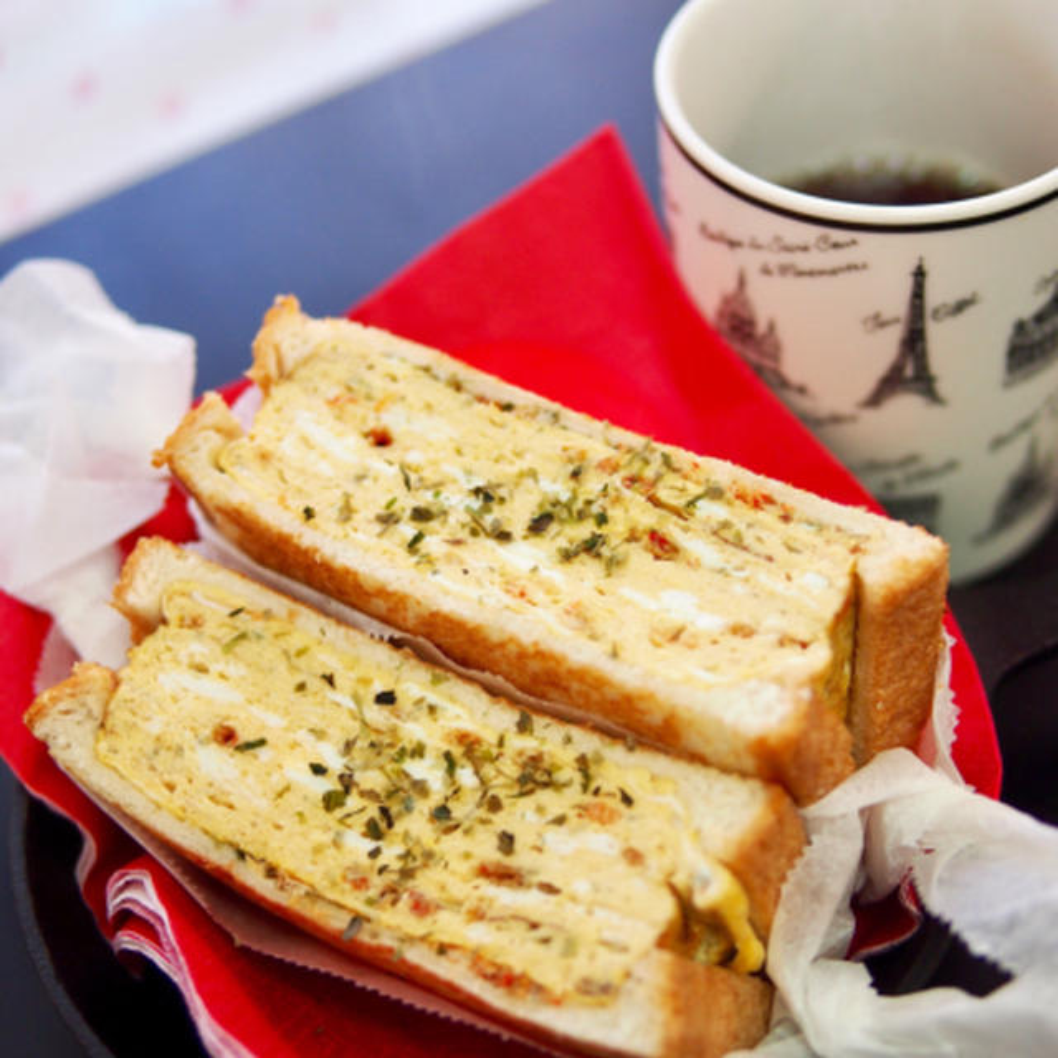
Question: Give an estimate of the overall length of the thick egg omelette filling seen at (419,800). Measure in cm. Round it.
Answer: 10 cm

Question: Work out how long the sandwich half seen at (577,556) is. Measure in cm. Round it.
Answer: 12 cm

